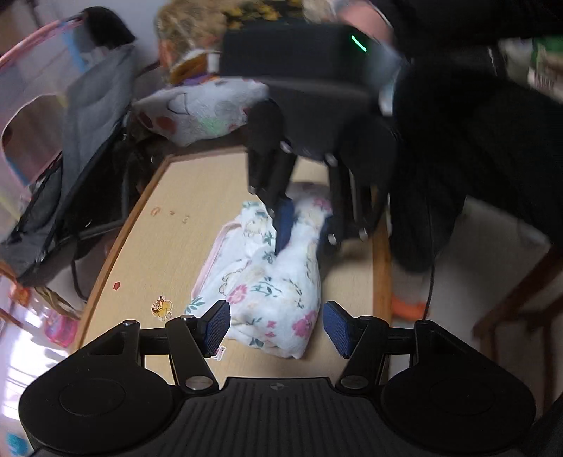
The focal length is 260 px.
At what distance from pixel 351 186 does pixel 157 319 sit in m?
0.279

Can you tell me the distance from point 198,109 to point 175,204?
0.714m

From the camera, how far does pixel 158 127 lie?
1.044 meters

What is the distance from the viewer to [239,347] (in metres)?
0.264

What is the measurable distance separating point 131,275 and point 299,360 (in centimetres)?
28.2

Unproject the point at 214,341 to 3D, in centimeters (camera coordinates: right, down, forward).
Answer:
(-3.1, 4.7, 12.0)

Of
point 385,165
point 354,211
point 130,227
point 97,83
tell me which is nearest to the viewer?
point 385,165

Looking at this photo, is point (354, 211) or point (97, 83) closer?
point (354, 211)

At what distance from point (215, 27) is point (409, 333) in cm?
155.5

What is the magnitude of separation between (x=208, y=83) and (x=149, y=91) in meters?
0.697

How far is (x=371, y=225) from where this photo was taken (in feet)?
0.664

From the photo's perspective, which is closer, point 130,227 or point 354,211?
point 354,211

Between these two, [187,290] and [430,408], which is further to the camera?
[187,290]

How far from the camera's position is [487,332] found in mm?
510

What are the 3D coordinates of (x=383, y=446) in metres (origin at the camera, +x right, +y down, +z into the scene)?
(0.020, 0.039, 0.036)

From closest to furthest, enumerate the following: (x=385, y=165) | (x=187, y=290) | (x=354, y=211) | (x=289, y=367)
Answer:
(x=385, y=165) < (x=354, y=211) < (x=289, y=367) < (x=187, y=290)

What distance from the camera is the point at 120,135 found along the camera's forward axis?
0.649 meters

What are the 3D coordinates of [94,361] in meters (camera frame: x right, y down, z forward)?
(-0.057, 0.036, 0.061)

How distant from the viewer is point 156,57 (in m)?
1.164

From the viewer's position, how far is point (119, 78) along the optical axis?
62.7 centimetres

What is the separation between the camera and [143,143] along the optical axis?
3.647 ft

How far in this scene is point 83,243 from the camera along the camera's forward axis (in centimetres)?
54.1

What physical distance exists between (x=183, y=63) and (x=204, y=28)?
1.007 ft
